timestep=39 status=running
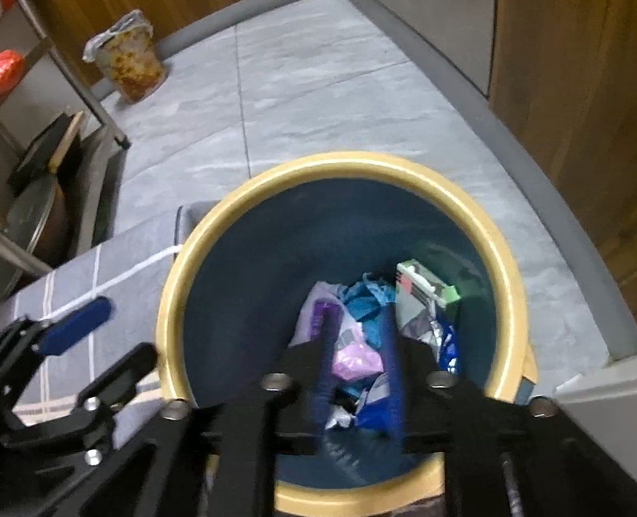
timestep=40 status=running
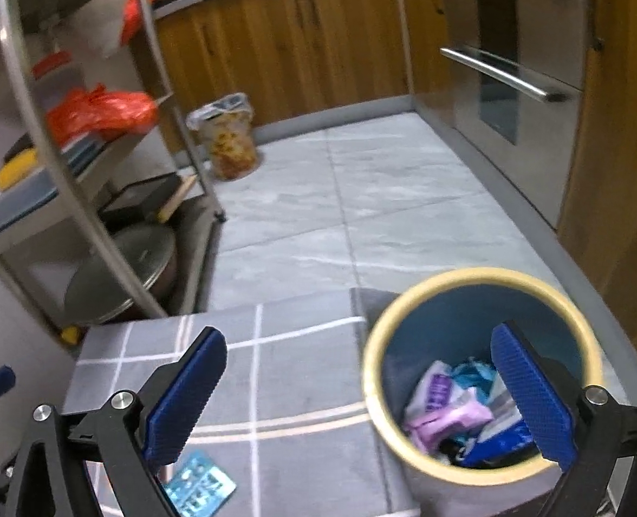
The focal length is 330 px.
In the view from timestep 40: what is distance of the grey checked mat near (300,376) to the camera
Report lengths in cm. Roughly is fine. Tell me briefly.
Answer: Roughly 38 centimetres.
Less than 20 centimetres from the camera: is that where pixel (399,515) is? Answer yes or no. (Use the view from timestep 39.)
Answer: No.
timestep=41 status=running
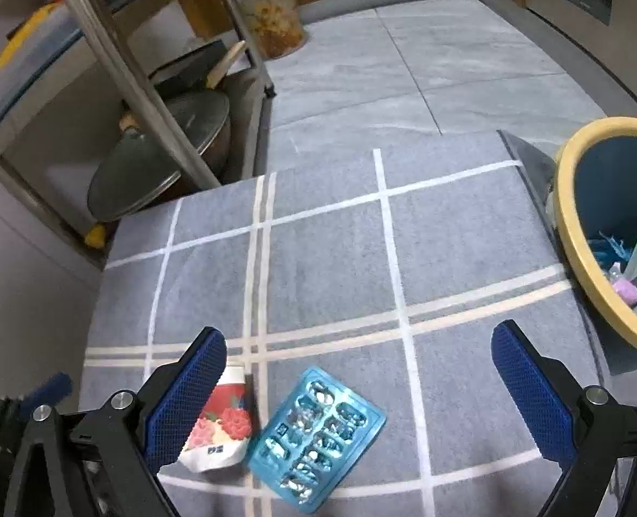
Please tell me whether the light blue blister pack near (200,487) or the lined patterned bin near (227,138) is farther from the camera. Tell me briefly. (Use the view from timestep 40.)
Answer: The lined patterned bin, it's more distant.
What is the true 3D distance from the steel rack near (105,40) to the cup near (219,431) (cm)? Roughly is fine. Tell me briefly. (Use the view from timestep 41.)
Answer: Roughly 39 centimetres.
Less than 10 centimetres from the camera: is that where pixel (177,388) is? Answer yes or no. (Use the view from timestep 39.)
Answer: No.
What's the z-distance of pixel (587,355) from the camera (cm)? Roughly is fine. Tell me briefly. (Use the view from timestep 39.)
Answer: The depth is 34 centimetres.
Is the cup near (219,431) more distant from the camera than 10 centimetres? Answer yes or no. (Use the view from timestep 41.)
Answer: Yes.
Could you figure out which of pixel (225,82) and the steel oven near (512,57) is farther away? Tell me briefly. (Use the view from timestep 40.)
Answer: Looks like pixel (225,82).
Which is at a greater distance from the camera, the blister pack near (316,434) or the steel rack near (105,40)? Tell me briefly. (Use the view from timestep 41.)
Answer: I think the steel rack.
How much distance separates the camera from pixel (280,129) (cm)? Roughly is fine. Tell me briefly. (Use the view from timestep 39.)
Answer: 70 centimetres.
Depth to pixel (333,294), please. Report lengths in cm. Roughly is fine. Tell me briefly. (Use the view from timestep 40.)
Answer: That's 46 centimetres.
